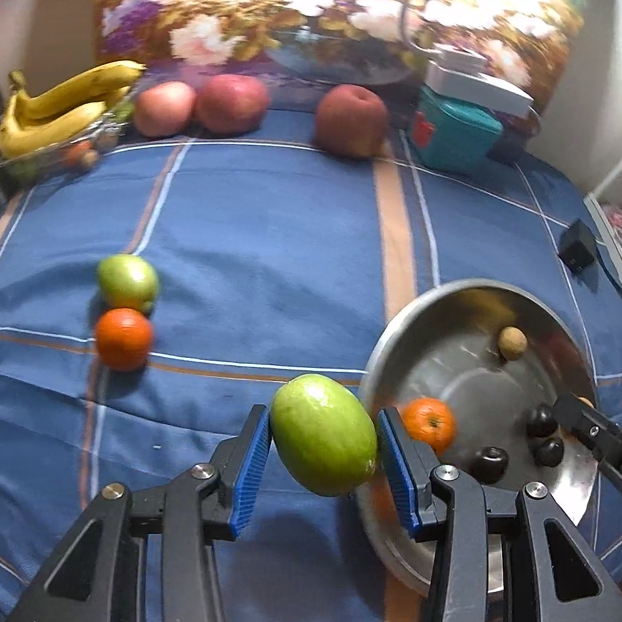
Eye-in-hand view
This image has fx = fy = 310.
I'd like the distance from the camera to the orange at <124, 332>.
6.0 in
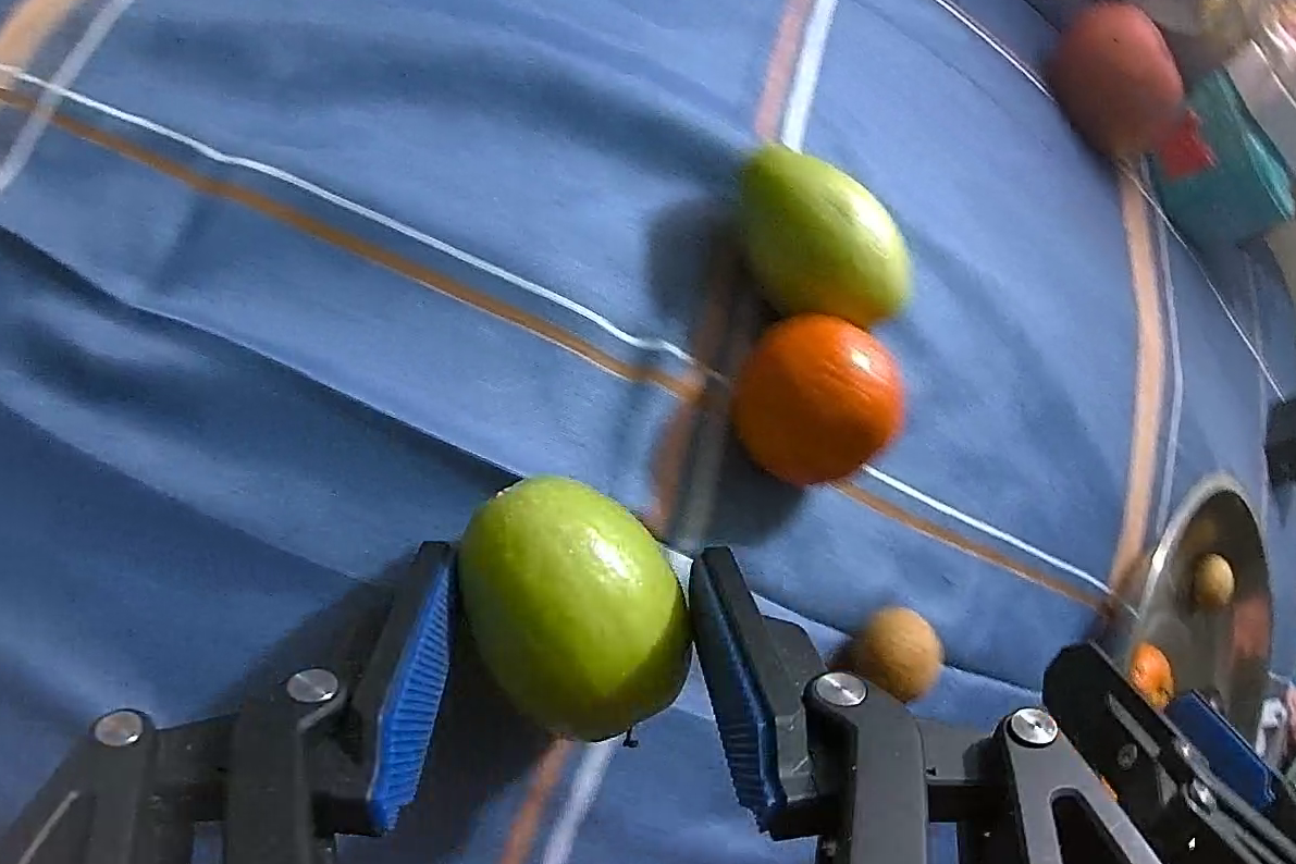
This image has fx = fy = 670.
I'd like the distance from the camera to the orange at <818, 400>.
5.2 in
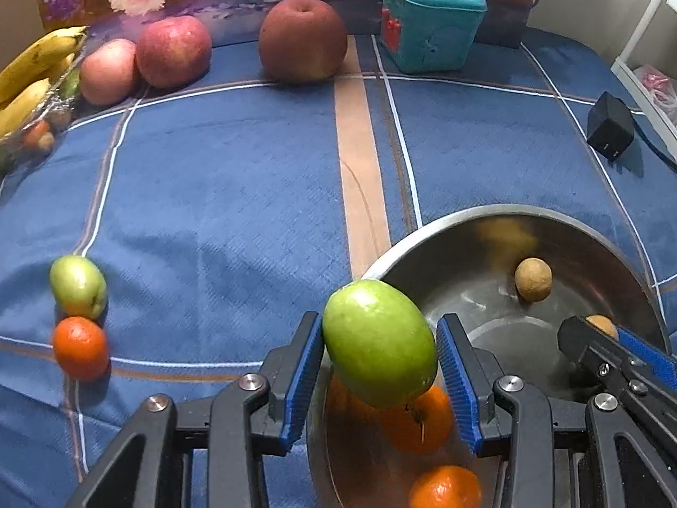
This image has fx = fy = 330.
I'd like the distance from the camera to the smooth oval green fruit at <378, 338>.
3.9 in
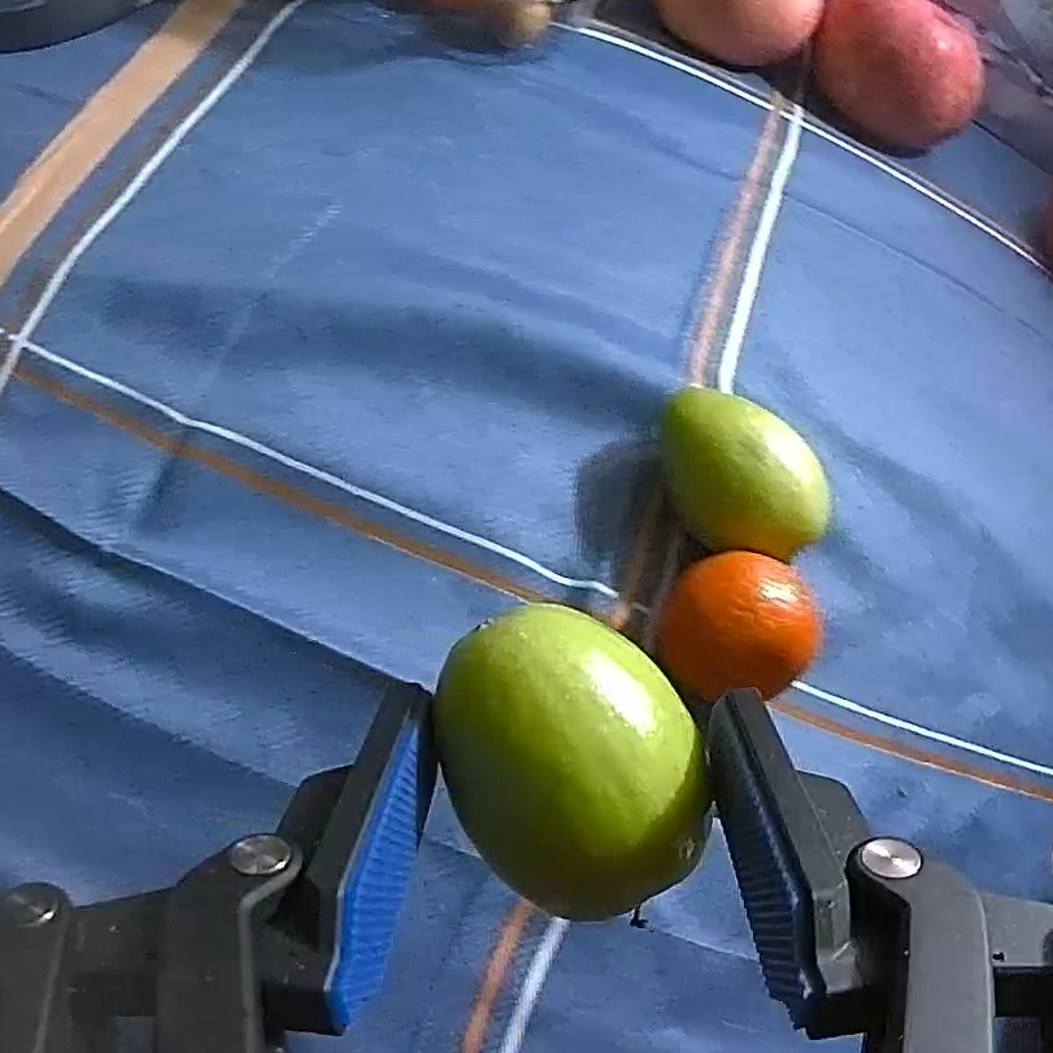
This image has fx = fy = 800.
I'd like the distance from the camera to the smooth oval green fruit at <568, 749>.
3.9 in
